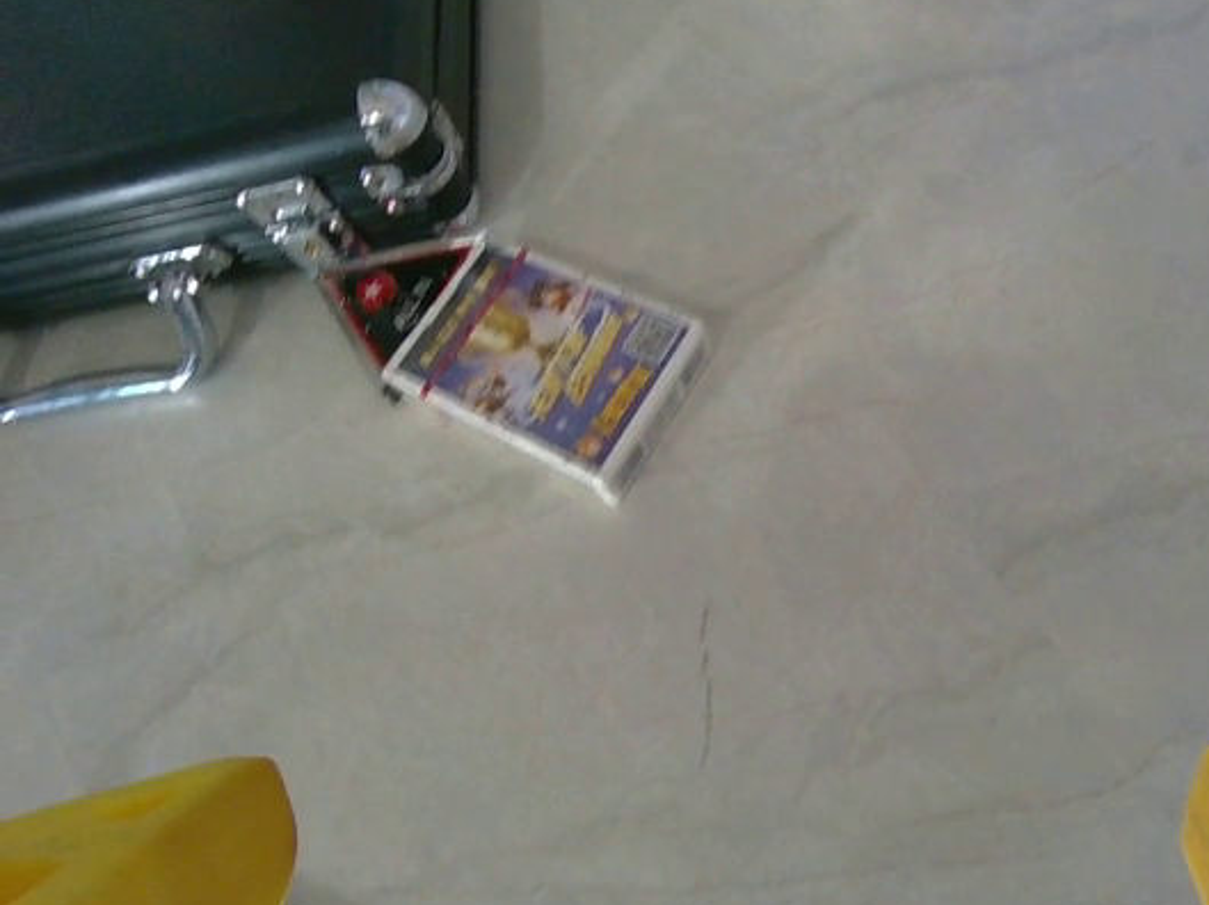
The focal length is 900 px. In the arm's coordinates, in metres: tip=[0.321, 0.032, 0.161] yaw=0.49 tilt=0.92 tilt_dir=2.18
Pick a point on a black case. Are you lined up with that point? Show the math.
Black case: at (195, 60)
Spot straight below the gripper: (825, 863)
Gap right in the image ≈ -0.187 m
Gap up in the image ≈ 0.238 m
Image right, in the arm's axes = (cos(yaw), sin(yaw)) = (cos(0.49), sin(0.49)) = (0.882, 0.471)
Image up, in the arm's axes = (-sin(yaw), cos(yaw)) = (-0.471, 0.882)
Move = gap right × image right + gap up × image up = -0.187 × (0.882, 0.471) + 0.238 × (-0.471, 0.882) = (-0.277, 0.122) m
Target = tip + move = (0.321, 0.032) + (-0.277, 0.122) = (0.044, 0.154) m
Length of the move = √((-0.277)² + 0.122²) = 0.303 m
Lined up (within 0.02 m)? 0.303 ≥ 0.02, so no
